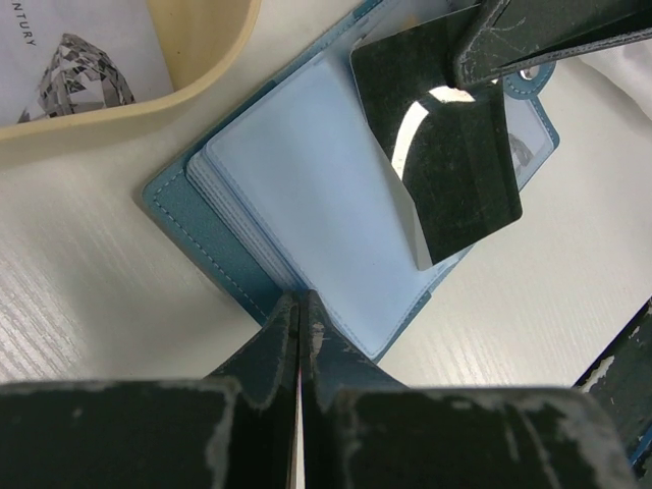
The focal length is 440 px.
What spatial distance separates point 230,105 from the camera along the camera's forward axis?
142mm

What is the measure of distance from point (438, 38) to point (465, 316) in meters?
0.112

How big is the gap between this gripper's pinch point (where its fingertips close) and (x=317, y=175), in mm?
43

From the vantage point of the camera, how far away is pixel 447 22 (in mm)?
151

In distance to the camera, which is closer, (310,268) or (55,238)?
(55,238)

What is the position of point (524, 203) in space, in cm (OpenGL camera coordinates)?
(9.1, 1.9, -20.7)

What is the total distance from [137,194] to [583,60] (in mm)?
211

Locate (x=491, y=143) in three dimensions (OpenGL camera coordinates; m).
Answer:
(0.062, 0.038, -0.168)

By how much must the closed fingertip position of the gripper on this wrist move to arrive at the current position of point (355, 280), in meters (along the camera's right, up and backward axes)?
(0.019, 0.006, -0.009)

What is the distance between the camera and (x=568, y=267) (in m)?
0.224

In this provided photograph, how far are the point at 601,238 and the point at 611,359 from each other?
0.217 feet

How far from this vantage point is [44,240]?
4.69 inches

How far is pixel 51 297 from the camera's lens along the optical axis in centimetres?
12.0

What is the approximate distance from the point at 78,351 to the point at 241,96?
93 millimetres

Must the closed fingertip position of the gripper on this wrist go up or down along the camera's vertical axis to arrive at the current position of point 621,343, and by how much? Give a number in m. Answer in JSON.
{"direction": "down", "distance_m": 0.036}

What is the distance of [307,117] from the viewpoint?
146 millimetres

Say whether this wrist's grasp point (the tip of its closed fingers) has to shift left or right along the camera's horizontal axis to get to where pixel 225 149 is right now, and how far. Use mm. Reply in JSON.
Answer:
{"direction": "left", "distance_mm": 22}

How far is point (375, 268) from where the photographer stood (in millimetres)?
162

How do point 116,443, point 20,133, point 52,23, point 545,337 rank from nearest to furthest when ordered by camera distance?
point 116,443
point 20,133
point 52,23
point 545,337

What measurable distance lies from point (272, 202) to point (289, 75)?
0.042 metres

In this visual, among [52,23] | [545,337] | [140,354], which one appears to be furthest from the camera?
[545,337]

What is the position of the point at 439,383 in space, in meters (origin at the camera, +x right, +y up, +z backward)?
(0.048, -0.059, -0.188)

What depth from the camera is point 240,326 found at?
0.480 ft

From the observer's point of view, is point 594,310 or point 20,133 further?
point 594,310

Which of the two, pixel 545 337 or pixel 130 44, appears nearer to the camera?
pixel 130 44

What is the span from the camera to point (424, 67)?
0.154 m

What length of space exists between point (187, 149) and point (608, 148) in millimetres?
216
